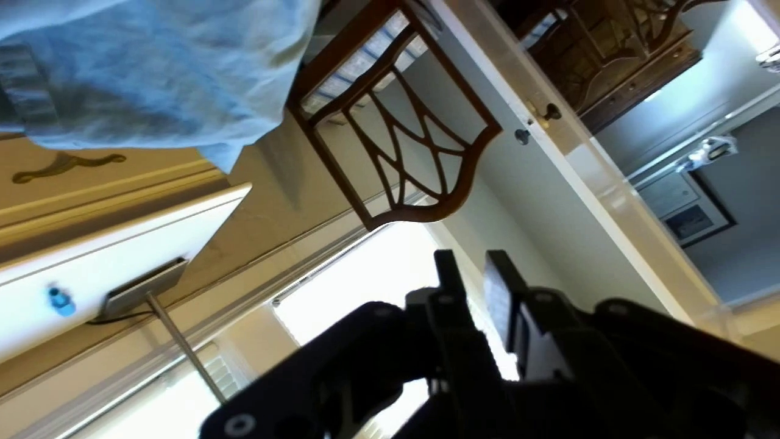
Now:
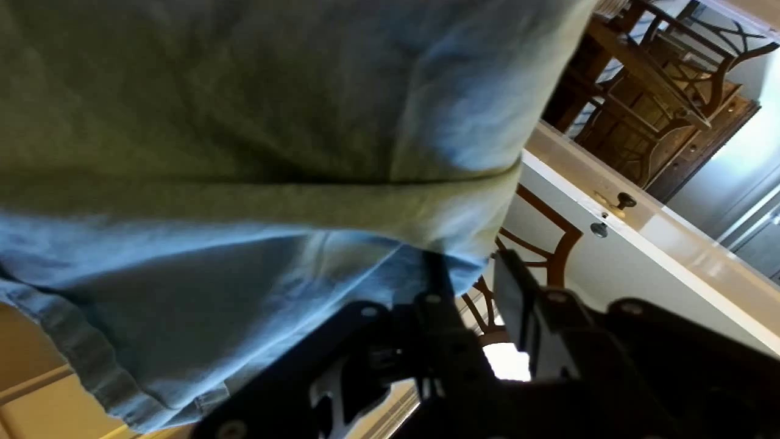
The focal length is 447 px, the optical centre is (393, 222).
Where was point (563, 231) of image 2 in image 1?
[485, 124]
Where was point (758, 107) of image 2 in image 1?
[699, 58]
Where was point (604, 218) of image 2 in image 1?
[529, 125]
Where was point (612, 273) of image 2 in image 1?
[524, 182]
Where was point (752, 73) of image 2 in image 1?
[706, 23]
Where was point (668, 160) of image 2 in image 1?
[607, 93]
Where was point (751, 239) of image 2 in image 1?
[654, 183]
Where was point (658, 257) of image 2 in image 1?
[565, 170]
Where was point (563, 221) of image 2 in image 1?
[488, 115]
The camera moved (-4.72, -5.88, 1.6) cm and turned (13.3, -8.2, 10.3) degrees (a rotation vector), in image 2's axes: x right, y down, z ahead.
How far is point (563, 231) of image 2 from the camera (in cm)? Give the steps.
In image 1: (485, 124)
Lens distortion: small
Without the rotation = (485, 124) rotated by (-13.3, 8.2, -10.3) degrees = (540, 207)
Disparity in y = 207 - 231 = -24 px
Pixels from centre = 207 - 222 = -15 px
Depth = (focal length * move down - pixels from centre * move ahead) / disparity = (447 * (-5.88) - (-15) * 1.6) / (-24) = (-2628.36 - (-24)) / (-24) = -2604.36 / (-24) = 108.5 cm
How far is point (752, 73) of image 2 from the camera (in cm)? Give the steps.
In image 1: (706, 23)
Lens distortion: small
Without the rotation = (706, 23) rotated by (-13.3, 8.2, -10.3) degrees = (743, 65)
Disparity in x = 743 - 752 = -9 px, too small to triangulate
Depth by eye ≈ 277.5 cm
